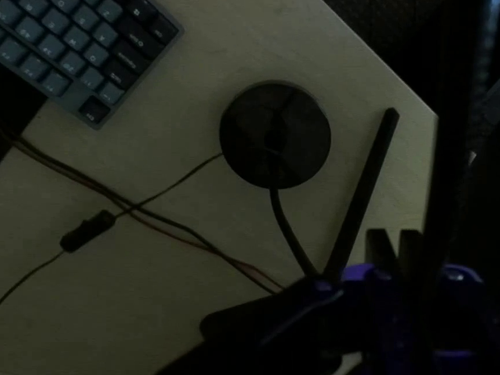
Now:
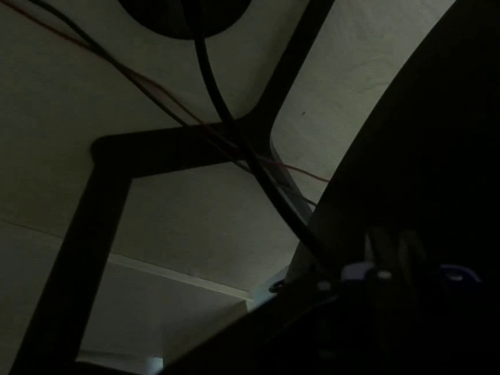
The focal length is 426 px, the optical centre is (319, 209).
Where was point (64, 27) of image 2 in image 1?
[191, 238]
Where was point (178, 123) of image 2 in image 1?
[268, 293]
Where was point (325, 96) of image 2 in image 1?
hidden
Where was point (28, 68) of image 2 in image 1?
[163, 271]
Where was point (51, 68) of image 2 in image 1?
[179, 268]
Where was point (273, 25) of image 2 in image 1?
[333, 209]
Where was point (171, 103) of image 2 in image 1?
[262, 278]
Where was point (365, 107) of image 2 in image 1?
hidden
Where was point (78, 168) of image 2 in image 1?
[189, 344]
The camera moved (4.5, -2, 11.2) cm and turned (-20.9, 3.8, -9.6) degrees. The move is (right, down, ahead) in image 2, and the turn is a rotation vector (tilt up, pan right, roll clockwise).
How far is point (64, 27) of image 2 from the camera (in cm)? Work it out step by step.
In image 1: (191, 238)
Lens distortion: small
Corrected for the turn = (191, 238) rotated by (20.9, -3.8, 9.6) degrees = (162, 51)
Shift in x = 162 - 64 = 98 px
Pixels from centre = 162 - 319 = -157 px
Depth = (focal length * move right - pixels from centre * move ahead) / shift = (426 * 4.5 - (-157) * 11.2) / 98 = (1917 - (-1758.4)) / 98 = 3675.4 / 98 = 37.5 cm
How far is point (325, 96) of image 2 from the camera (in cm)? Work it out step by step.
In image 1: hidden, so can't triangulate
Depth by eye ≈ 50.4 cm
